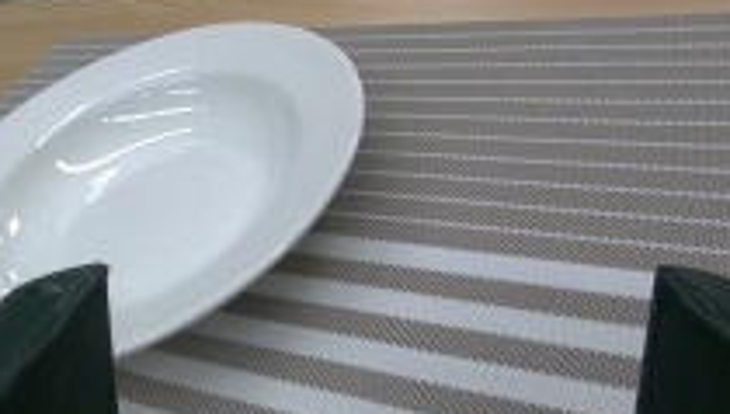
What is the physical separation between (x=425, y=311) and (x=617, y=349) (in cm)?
6.3

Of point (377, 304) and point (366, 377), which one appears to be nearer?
point (366, 377)

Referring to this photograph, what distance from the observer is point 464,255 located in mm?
274

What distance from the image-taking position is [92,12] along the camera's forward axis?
54.2 cm

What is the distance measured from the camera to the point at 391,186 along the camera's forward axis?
0.314 meters

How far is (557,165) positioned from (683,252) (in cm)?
6.2

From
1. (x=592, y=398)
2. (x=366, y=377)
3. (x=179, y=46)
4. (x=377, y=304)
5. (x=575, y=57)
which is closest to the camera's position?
(x=592, y=398)

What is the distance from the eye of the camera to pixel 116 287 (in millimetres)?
312

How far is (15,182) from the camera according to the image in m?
0.347

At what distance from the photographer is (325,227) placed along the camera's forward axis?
0.306 meters

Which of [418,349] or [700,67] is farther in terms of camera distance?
[700,67]

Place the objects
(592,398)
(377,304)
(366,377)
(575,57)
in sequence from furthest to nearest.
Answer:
(575,57) > (377,304) > (366,377) > (592,398)

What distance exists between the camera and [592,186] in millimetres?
283

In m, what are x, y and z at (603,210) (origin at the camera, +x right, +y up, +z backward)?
(0.083, -0.002, -0.273)

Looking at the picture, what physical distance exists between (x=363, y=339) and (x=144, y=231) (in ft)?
0.422

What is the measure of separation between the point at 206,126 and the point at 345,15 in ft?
0.385

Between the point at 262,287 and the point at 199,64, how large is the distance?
0.133 metres

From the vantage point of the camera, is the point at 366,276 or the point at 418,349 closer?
the point at 418,349

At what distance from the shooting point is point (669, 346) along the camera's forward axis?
0.285 feet

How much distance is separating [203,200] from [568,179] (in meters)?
0.155

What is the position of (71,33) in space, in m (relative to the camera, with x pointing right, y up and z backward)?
(-0.206, 0.121, -0.525)

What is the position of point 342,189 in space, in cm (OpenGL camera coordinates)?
(-1.0, 0.7, -32.0)

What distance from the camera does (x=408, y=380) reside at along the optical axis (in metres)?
0.241
